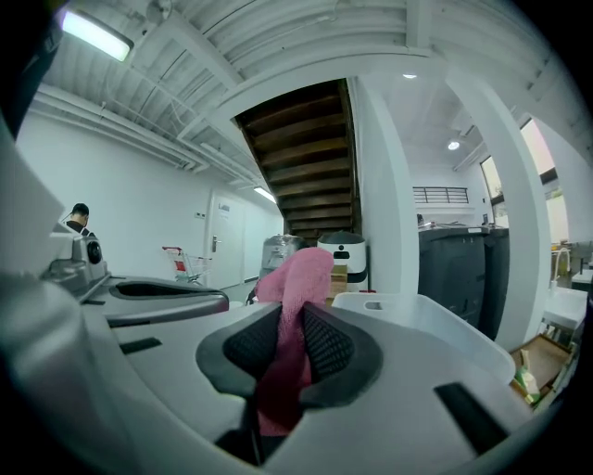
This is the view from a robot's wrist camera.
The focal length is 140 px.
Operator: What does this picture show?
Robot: A gripper holds a pink cloth between its dark jaws in a white-walled room with a wooden staircase overhead.
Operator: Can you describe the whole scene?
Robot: This is a wide, rounded view of a white room with exposed ceiling beams and the underside of a dark wooden staircase. In front, a gripper with black textured jaws has a pink cloth between them, with a white tray just beyond. Large dark bins stand on the right, while a person in a dark cap and a red and metal shopping cart are on the left.
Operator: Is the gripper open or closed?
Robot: It is closed on the item between its jaws.
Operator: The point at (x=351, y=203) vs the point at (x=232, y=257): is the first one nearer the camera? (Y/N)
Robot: Y.
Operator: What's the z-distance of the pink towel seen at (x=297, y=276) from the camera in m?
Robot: ~0.11 metres.
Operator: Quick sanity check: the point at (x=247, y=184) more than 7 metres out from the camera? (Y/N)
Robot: N.
